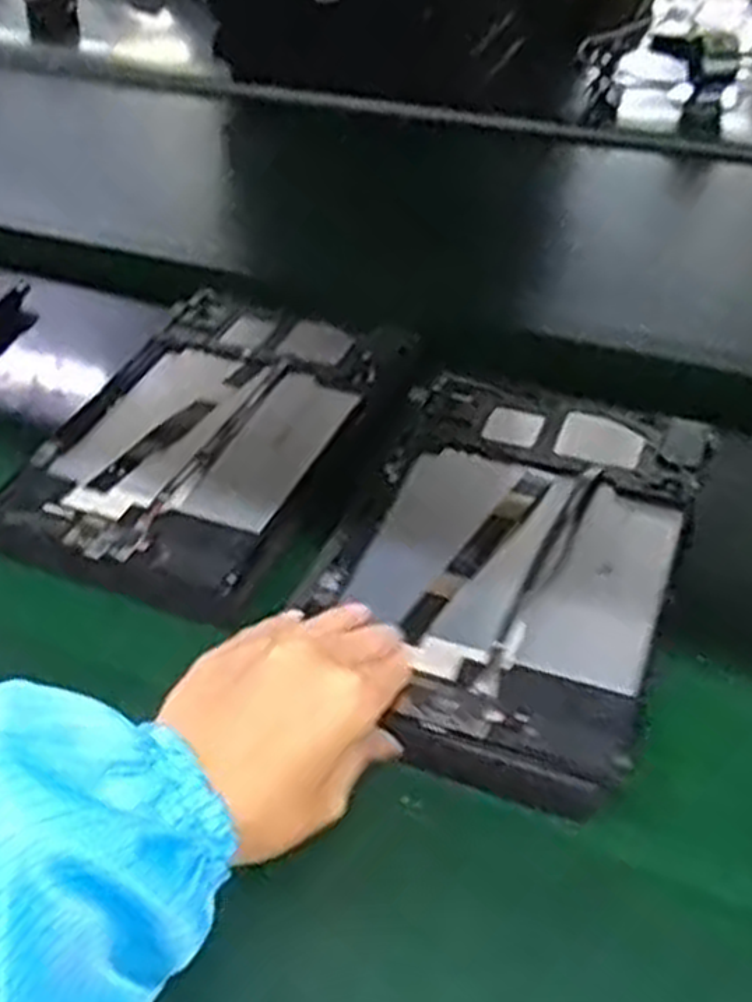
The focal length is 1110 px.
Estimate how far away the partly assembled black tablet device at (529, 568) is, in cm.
51.6
